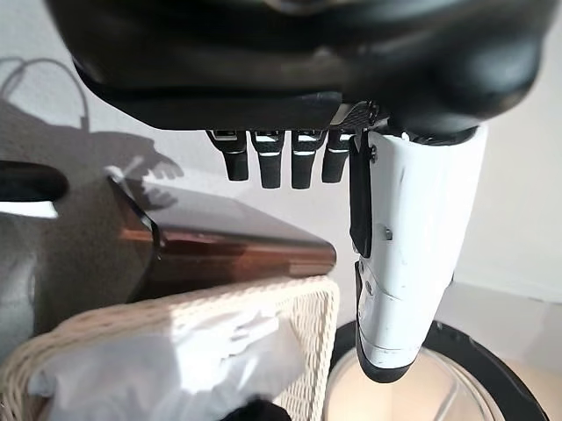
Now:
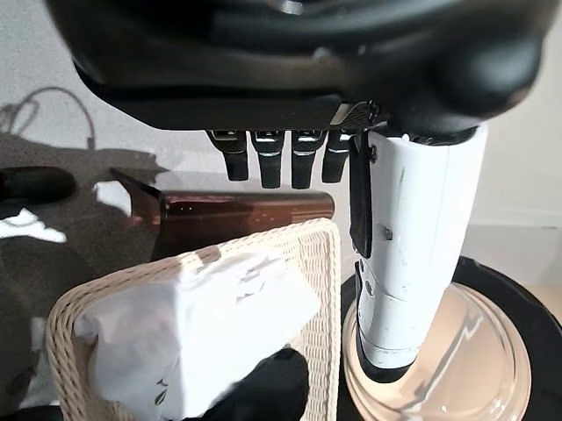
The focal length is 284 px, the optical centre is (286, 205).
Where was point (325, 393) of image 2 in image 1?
out of view
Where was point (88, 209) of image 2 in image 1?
[74, 215]
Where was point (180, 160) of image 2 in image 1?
[182, 177]
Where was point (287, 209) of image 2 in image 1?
[285, 256]
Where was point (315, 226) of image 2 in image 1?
[314, 285]
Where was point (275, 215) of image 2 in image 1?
[272, 261]
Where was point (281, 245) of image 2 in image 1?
[277, 302]
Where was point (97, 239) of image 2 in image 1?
[78, 249]
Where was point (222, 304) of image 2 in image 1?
[202, 367]
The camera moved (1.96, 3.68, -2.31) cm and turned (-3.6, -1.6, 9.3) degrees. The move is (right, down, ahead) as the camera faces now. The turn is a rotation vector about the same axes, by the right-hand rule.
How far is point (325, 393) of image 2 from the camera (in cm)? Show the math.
In image 1: out of view, so can't triangulate
Depth ≈ 41.4 cm
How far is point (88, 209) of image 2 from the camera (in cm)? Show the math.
In image 1: (74, 215)
Lens distortion: small
With the camera's turn undone = (74, 215) rotated by (3.6, 1.6, -9.3) degrees = (90, 230)
Disparity in y = 230 − 209 = 21 px
Pixels from centre = 230 − 205 = 25 px
Depth = (focal length × move down − pixels from centre × move ahead) ÷ disparity = (284 × 3.68 − 25 × (-2.31)) ÷ 21 = (1045.12 − (-57.75)) ÷ 21 = 1102.87 ÷ 21 = 52.5 cm
